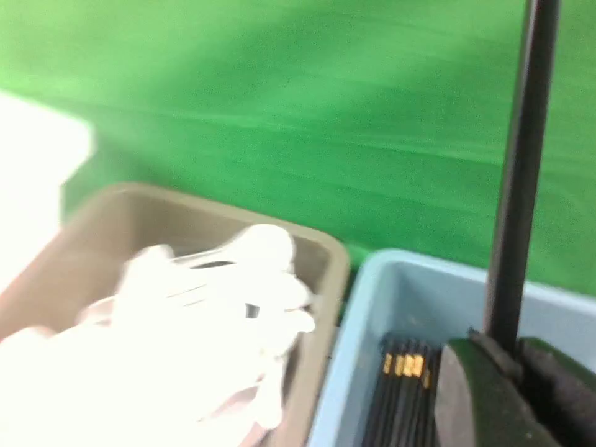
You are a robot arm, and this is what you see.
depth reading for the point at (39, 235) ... 450 millimetres
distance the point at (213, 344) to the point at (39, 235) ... 177 millimetres
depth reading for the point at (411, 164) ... 448 millimetres
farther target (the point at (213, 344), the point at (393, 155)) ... the point at (393, 155)
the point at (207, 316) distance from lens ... 406 millimetres
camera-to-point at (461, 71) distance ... 396 millimetres
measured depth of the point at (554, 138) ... 404 millimetres
